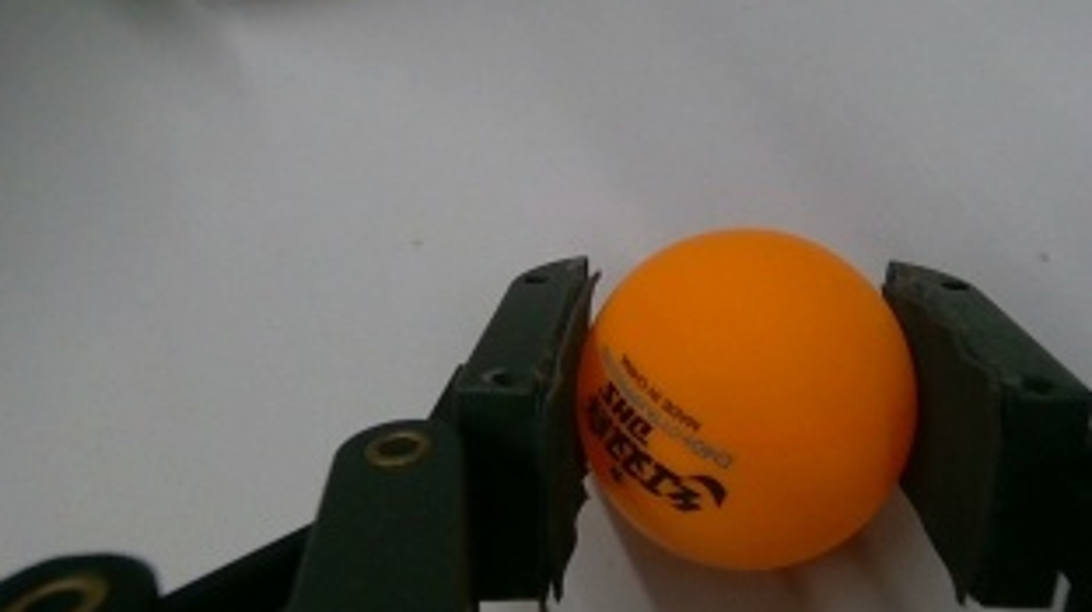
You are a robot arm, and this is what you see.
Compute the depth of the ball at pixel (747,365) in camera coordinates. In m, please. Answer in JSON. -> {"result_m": 0.064}
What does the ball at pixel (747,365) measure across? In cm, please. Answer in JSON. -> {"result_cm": 3.2}
